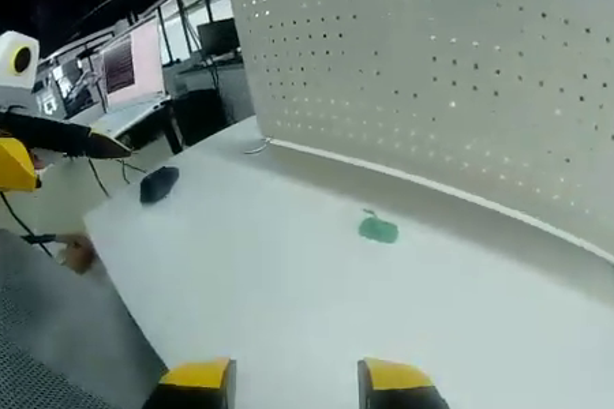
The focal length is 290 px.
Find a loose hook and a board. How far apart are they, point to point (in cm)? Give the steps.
Loose hook: at (378, 226), depth ≈ 31.5 cm
Board: at (384, 68), depth ≈ 31.4 cm
Gap across the image ≈ 20.1 cm
Depth gap = 31.5 - 31.4 = 0.1 cm
Distance = sqrt(gap across the image^2 + depth gap^2) = sqrt(20.1^2 + 0.1^2) = 20.1 cm
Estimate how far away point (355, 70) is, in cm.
34.3
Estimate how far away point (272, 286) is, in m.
0.29
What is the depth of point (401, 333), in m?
0.22
